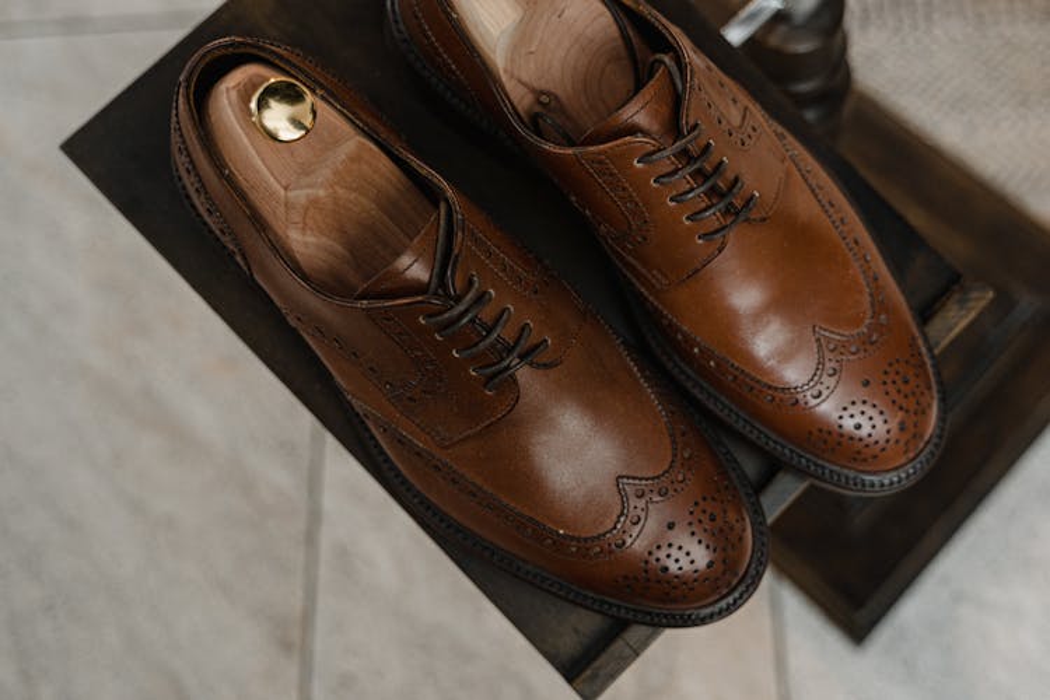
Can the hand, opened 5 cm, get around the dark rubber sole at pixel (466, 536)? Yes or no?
No
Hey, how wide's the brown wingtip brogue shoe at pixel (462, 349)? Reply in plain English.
I'd say 9.6 cm.
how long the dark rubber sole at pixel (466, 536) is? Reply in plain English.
Estimated 28.4 cm.
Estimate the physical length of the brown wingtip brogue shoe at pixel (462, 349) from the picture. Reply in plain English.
My estimate is 29.6 cm.
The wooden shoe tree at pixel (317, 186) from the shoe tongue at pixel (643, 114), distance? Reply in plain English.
Somewhere around 12.9 cm.
